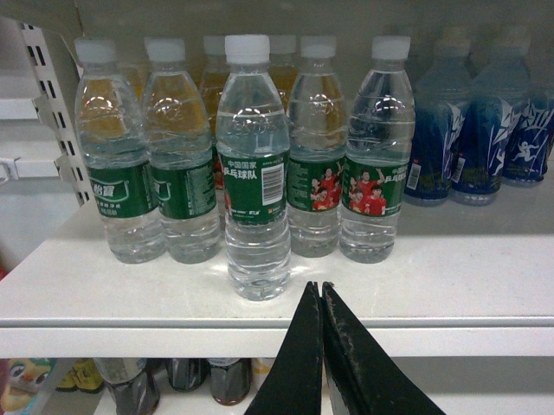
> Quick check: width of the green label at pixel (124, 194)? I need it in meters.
0.057 meters
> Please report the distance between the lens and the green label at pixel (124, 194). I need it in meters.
0.339 meters
